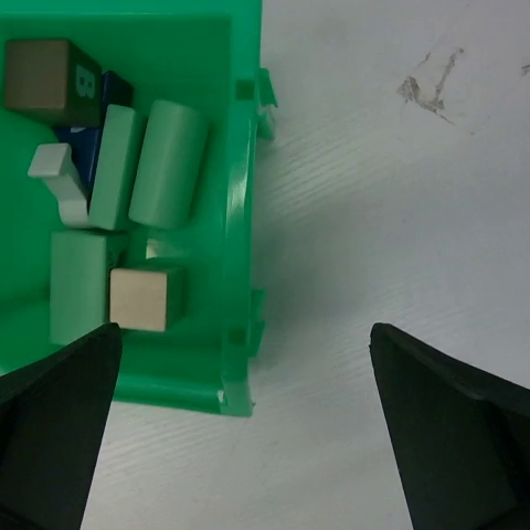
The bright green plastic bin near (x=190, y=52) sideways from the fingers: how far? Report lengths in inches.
left 1.0 inches
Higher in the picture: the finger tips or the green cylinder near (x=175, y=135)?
the green cylinder near (x=175, y=135)
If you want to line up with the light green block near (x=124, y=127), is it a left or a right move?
left
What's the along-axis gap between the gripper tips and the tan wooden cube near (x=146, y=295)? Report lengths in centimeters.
around 4.6 centimeters
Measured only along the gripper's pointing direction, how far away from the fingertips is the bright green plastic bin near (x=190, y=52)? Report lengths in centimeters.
around 11.1 centimeters
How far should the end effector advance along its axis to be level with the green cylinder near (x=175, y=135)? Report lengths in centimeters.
around 9.7 centimeters
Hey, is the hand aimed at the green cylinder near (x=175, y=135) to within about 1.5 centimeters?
no
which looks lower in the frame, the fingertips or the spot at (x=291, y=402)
the spot at (x=291, y=402)
